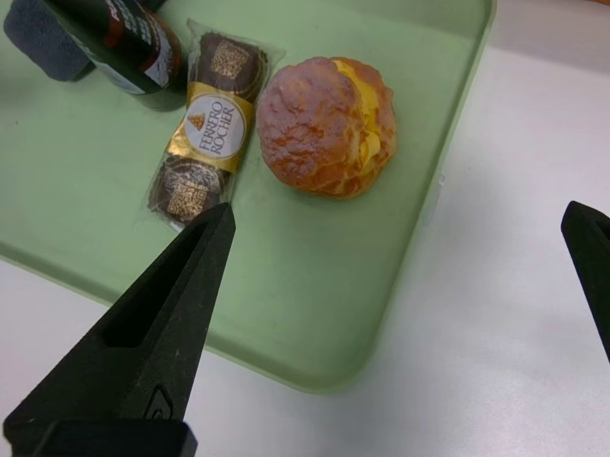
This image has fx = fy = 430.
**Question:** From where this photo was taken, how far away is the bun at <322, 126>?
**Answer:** 21 centimetres

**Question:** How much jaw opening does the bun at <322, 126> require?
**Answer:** 7 centimetres

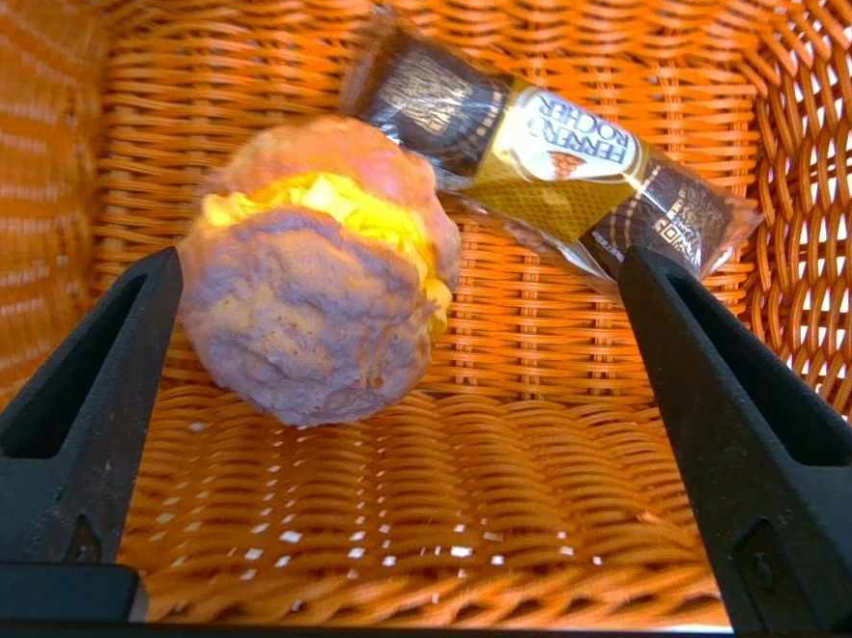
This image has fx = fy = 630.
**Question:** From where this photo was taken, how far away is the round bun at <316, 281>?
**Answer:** 15 centimetres

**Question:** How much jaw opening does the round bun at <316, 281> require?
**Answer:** 7 centimetres

